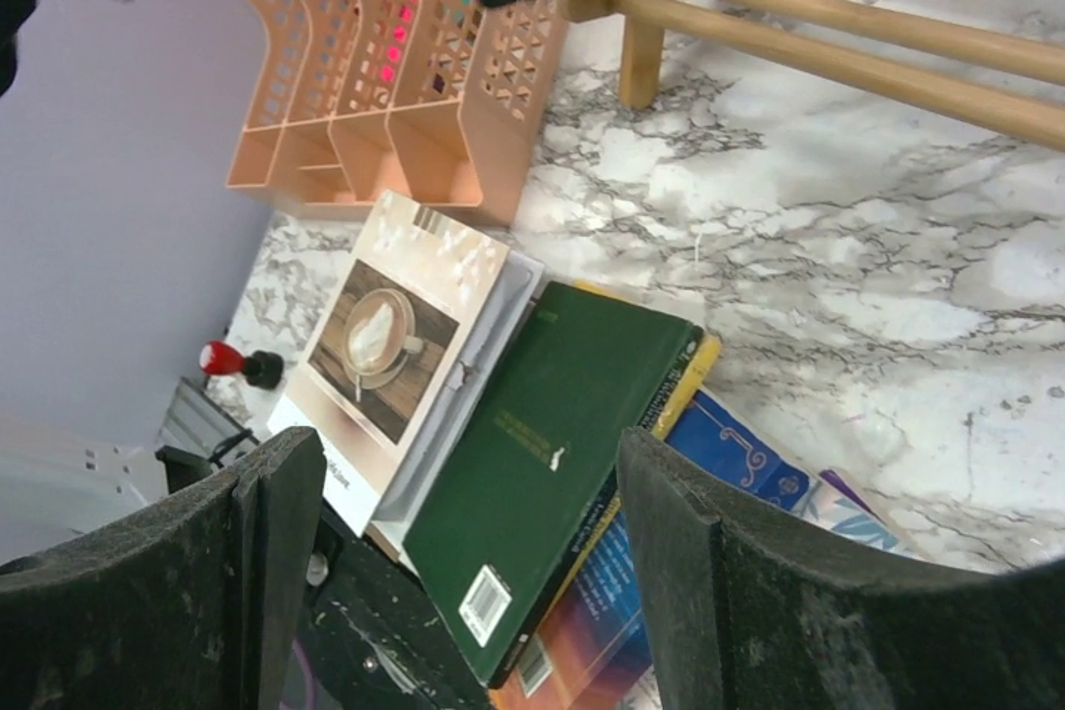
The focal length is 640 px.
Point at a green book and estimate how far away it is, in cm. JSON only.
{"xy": [589, 370], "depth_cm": 37.3}
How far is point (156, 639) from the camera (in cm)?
7.5
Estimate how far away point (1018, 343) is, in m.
0.31
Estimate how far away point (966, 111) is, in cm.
26.5
